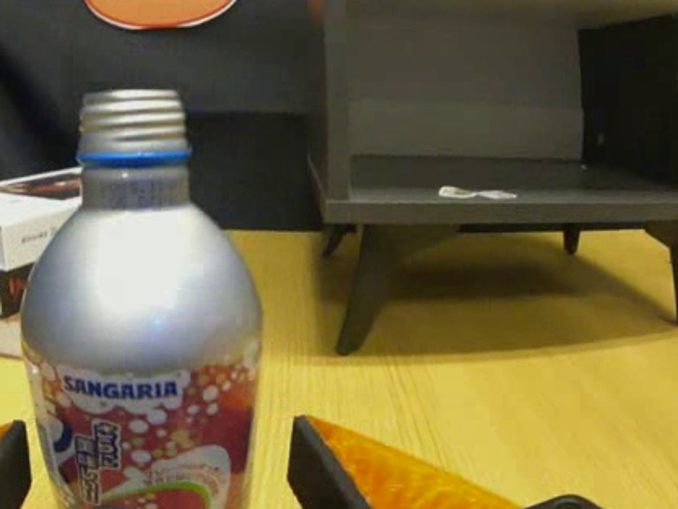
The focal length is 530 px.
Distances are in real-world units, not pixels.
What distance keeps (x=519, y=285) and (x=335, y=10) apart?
378 mm

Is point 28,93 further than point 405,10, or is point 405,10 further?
point 28,93

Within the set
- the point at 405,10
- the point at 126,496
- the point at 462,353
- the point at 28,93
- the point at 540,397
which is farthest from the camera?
the point at 28,93

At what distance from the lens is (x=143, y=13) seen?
0.62 meters

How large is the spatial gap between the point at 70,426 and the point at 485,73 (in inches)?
21.61

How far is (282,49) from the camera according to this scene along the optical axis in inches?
25.54

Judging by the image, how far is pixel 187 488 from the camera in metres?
0.11

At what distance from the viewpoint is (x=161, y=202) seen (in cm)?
10.9

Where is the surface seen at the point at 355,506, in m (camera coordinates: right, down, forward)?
(0.008, 0.063, 0.105)

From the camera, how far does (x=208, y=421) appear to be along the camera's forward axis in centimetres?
11.1

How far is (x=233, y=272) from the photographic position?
117 mm

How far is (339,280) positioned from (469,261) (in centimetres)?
17.1

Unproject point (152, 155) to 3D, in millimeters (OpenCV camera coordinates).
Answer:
(-39, -24, 103)

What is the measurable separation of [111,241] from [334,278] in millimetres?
455

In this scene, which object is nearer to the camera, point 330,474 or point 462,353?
point 330,474

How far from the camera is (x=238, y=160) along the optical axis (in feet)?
2.27

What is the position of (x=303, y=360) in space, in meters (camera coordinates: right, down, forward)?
(-0.024, 0.092, 0.392)

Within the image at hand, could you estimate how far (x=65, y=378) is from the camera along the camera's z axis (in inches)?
3.83

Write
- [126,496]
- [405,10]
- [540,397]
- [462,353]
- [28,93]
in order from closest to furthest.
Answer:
1. [126,496]
2. [540,397]
3. [462,353]
4. [405,10]
5. [28,93]

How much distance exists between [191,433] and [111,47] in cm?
70.7

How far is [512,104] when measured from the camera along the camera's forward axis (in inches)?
21.40

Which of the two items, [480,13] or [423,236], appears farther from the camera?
[480,13]

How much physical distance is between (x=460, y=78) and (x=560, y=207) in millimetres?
259
